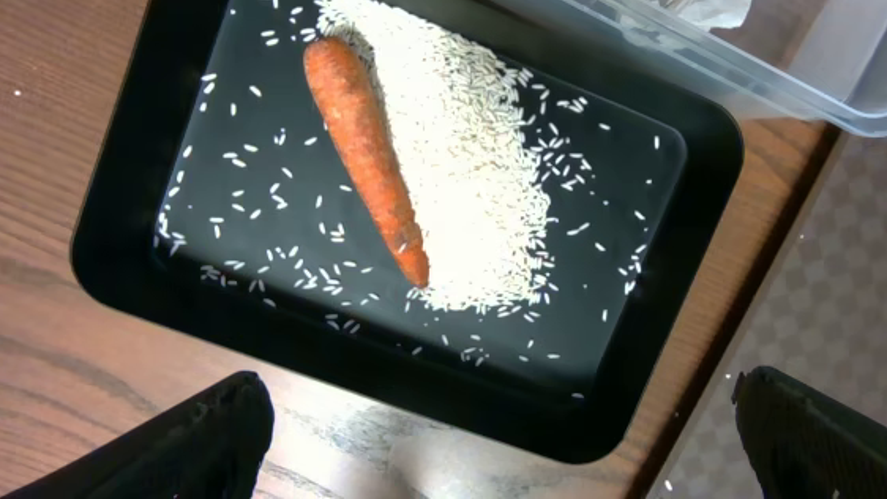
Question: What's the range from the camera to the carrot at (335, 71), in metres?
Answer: 0.235 metres, roughly.

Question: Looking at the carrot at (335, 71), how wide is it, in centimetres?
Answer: Approximately 2.4 centimetres.

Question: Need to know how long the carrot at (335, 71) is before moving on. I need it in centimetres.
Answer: I'd guess 12.9 centimetres.

